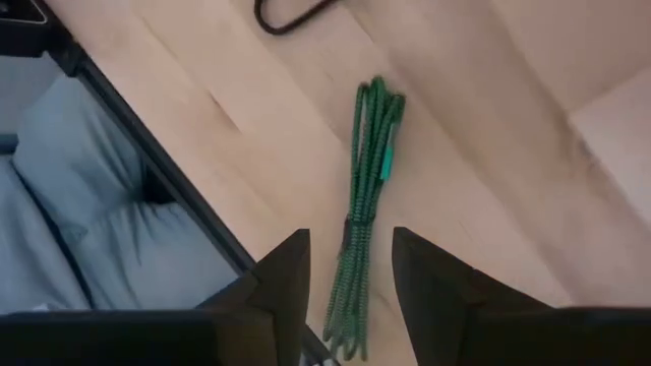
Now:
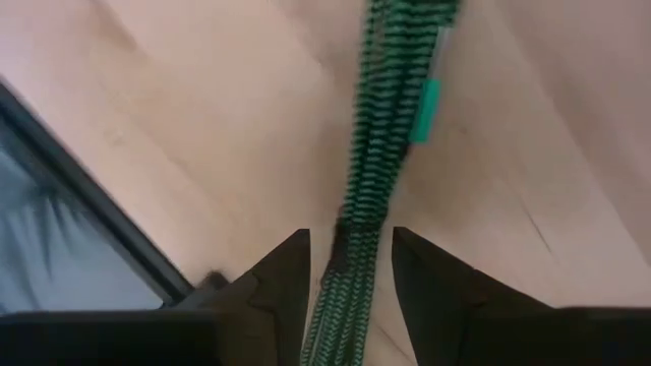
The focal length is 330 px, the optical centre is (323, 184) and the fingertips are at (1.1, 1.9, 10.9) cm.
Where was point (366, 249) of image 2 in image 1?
[363, 237]
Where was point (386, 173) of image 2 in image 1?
[369, 194]
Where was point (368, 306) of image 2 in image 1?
[366, 280]
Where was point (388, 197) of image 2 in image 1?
[373, 207]
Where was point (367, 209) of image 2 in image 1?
[361, 214]
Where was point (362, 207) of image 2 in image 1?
[358, 212]
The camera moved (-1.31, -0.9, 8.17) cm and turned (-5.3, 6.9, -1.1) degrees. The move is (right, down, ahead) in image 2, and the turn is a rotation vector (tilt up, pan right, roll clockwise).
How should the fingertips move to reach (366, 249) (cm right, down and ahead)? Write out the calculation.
Match in image 1: (363, 237)
Lens distortion: small
With the camera's turn undone = (363, 237) rotated by (5.3, -6.9, 1.1) degrees = (322, 206)
Shift in x = 322 - 366 = -44 px
Pixels from centre = 322 - 323 = -1 px
Depth = (focal length × move right - pixels from centre × move ahead) / shift = (330 × (-1.31) - (-1) × 8.17) / (-44) = (-432.3 - (-8.17)) / (-44) = -424.13 / (-44) = 9.6 cm
Right of the camera = (x - centre x) × depth / focal length = (366 - 323) × 9.6 / 330 = 1.3 cm
Down from the camera = (y - centre y) × depth / focal length = (249 - 184) × 9.6 / 330 = 1.9 cm
From the fingertips = (right, down, depth) - fingertips = (1.3, 1.9, 9.6) - (1.1, 1.9, 10.9) = (0.2, 0.0, -1.3) cm
Between the fingers? yes
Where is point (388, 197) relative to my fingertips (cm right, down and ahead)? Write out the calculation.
Match in image 1: (373, 207)
Lens distortion: small
With the camera's turn undone = (373, 207) rotated by (5.3, -6.9, 1.1) degrees = (333, 177)
Shift in x = 333 - 388 = -55 px
Pixels from centre = 333 - 323 = 10 px
Depth = (focal length × move right - pixels from centre × move ahead) / shift = (330 × (-1.31) - 10 × 8.17) / (-55) = (-432.3 - 81.7) / (-55) = -514 / (-55) = 9.3 cm
Right of the camera = (x - centre x) × depth / focal length = (388 - 323) × 9.3 / 330 = 1.8 cm
Down from the camera = (y - centre y) × depth / focal length = (197 - 184) × 9.3 / 330 = 0.4 cm
From the fingertips = (right, down, depth) - fingertips = (1.8, 0.4, 9.3) - (1.1, 1.9, 10.9) = (0.7, -1.5, -1.6) cm
Between the fingers? no
